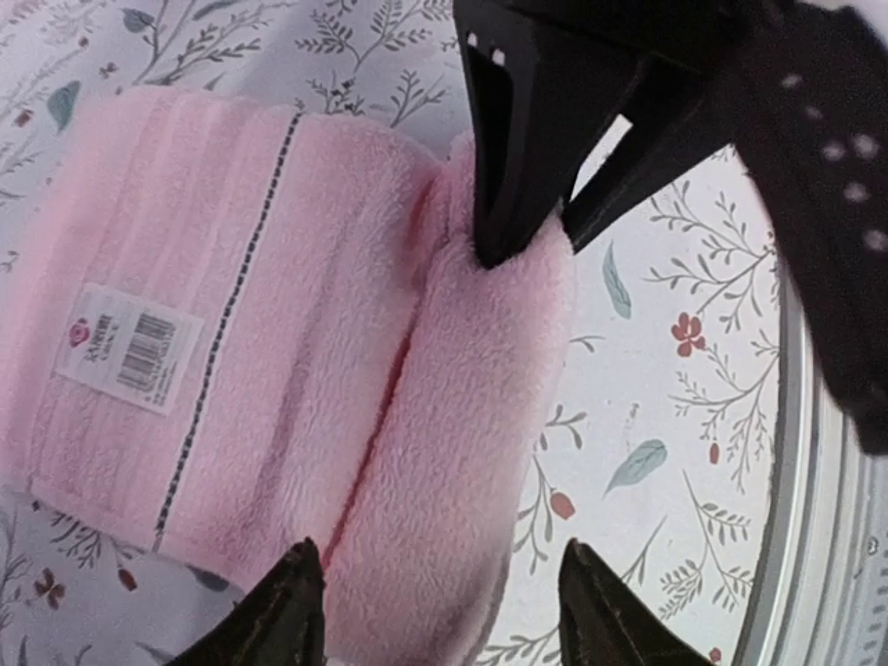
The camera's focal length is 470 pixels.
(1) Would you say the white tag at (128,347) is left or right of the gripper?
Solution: Left.
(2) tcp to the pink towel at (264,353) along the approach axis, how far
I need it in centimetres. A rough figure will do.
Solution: 5 centimetres.
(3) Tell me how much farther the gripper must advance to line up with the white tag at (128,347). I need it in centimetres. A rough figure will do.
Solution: 5 centimetres.
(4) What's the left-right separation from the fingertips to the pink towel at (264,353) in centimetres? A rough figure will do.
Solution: Left: 5 centimetres.
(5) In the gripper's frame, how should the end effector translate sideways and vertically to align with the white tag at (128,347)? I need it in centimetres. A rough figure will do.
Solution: Left: 10 centimetres, then up: 3 centimetres.
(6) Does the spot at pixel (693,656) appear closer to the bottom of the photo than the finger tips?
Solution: Yes.
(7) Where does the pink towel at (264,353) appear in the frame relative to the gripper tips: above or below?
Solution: Above.
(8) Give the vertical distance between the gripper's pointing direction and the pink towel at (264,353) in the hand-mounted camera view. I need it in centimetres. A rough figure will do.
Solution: Up: 2 centimetres.
